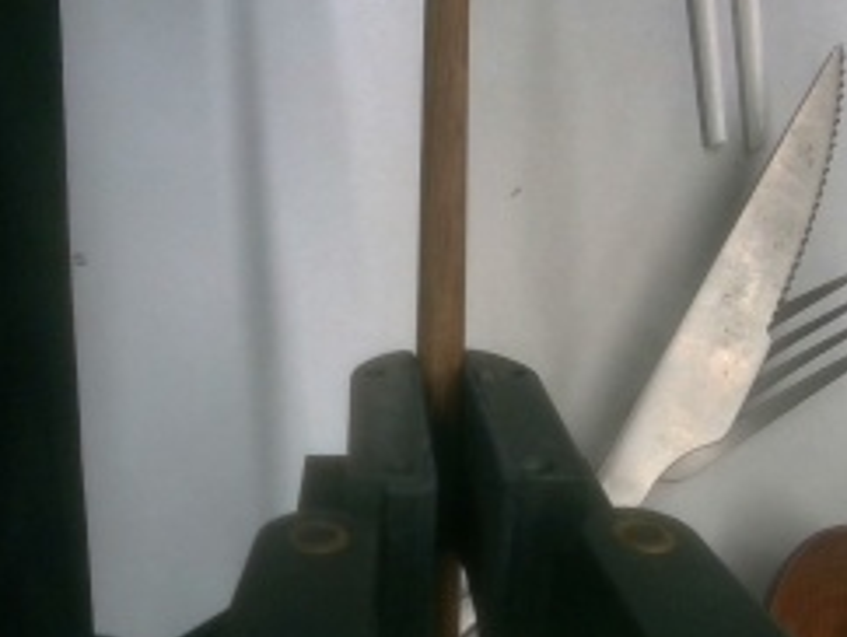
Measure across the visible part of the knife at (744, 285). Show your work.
Actual size ~ 1.6 cm
Endpoints: (713, 268), (777, 304)
Size in pixels = sqrt((777 - 713)**2 + (304 - 268)**2) = 73 px
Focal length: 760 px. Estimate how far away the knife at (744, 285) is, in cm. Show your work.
Distance from the camera = focal length * actual size / size in pixels = 760 * 1.6 / 73 = 16.7 cm
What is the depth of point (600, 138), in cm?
18.8
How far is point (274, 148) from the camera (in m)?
0.18
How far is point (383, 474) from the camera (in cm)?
7.3
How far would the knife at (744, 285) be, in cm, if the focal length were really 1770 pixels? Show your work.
Distance from the camera = focal length * actual size / size in pixels = 1770 * 1.6 / 73 = 38.8 cm
